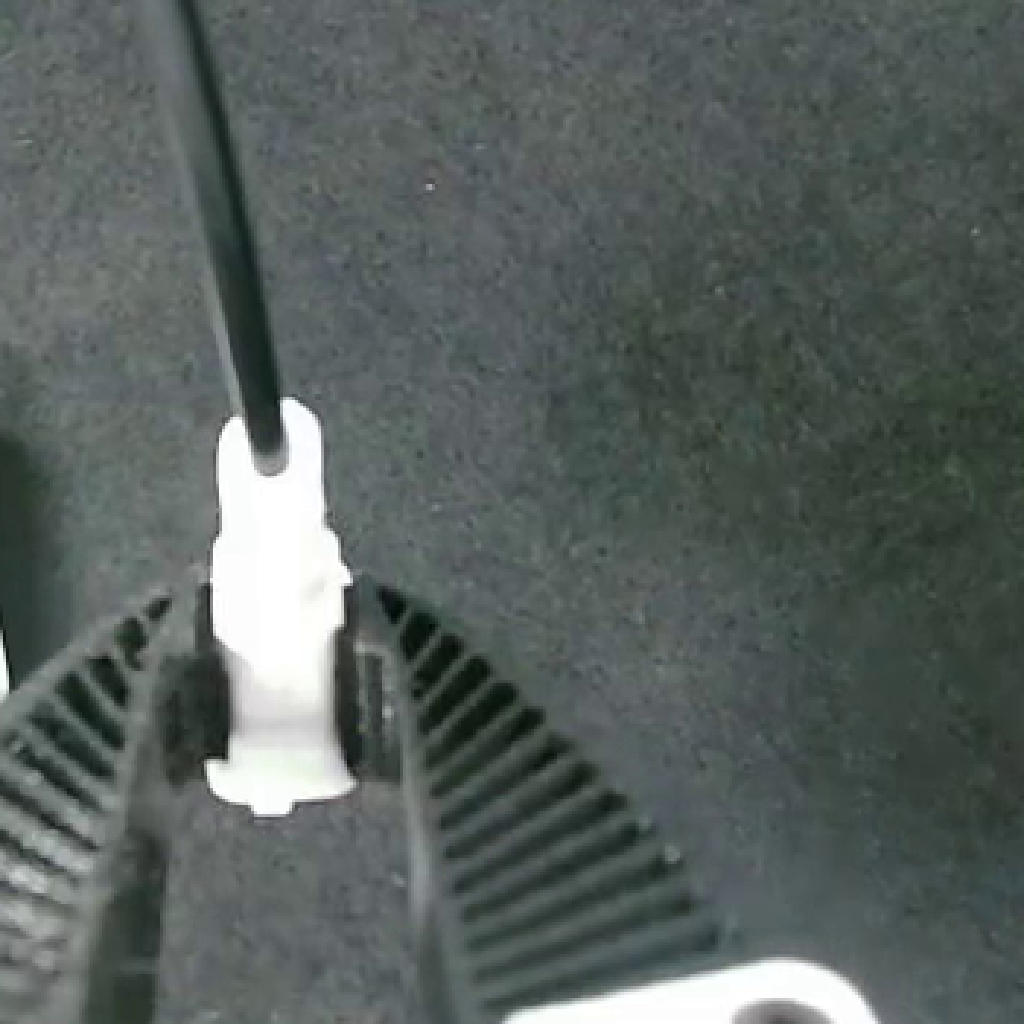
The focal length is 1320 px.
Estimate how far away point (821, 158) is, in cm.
18.1
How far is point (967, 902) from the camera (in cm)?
16.0
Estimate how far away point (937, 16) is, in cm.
17.9
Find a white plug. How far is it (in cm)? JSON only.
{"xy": [281, 576], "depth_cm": 12.3}
